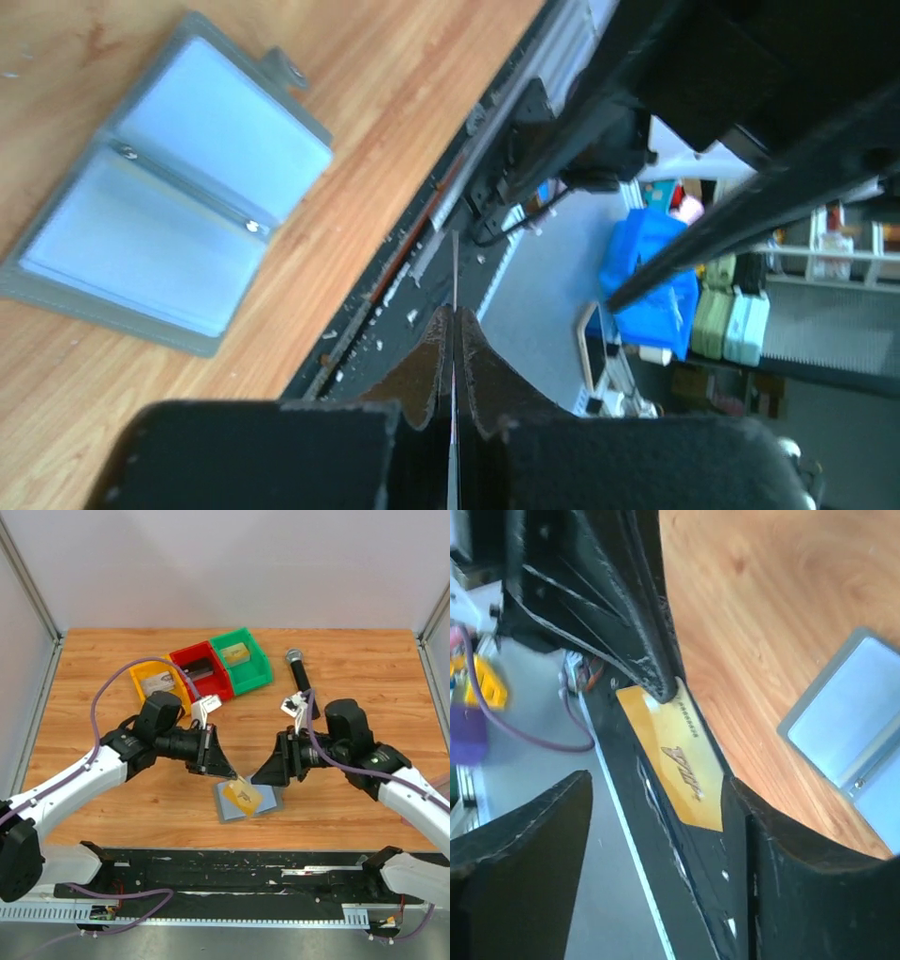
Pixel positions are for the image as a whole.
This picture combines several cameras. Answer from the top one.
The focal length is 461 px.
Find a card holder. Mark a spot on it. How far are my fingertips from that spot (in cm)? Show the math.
Where the fingertips would meet: pixel (454, 313), depth: about 14.9 cm
Card holder: pixel (170, 202), depth: about 23.2 cm
Ahead = object depth - fingertip depth = 23.2 - 14.9 = 8.3 cm
Right of the fingertips: about -14.5 cm
Down from the fingertips: about -4.6 cm
Total distance = sqrt(ahead^2 + right^2 + down^2) = sqrt(8.3^2 + (-14.5)^2 + (-4.6)^2) = 17.3 cm
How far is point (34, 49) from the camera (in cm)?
19.6
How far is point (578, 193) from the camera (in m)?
0.673
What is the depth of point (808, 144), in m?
0.123
